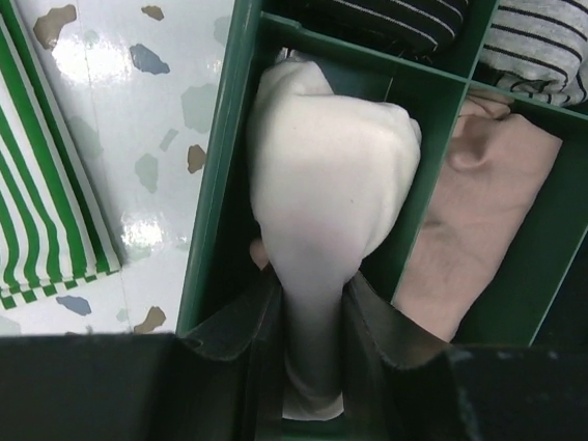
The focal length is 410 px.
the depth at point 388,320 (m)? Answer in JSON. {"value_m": 0.088}
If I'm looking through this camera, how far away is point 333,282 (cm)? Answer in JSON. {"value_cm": 11.4}
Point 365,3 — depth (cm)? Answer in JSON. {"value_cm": 10.4}
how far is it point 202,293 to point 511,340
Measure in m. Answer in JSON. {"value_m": 0.120}
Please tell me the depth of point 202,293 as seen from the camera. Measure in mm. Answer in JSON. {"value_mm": 111}
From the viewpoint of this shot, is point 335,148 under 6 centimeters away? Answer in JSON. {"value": false}
